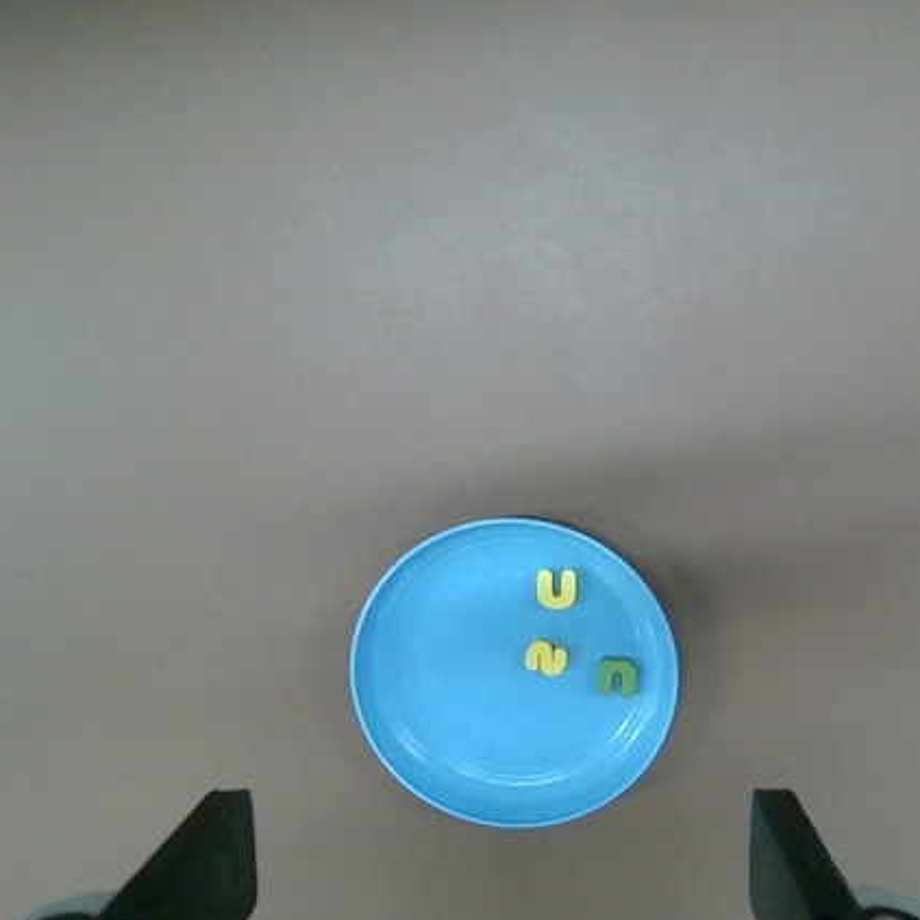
The estimated width of the blue plate at (516, 701) is 20 cm.
From where the picture was taken, the blue plate at (516, 701) is about 53 cm away.
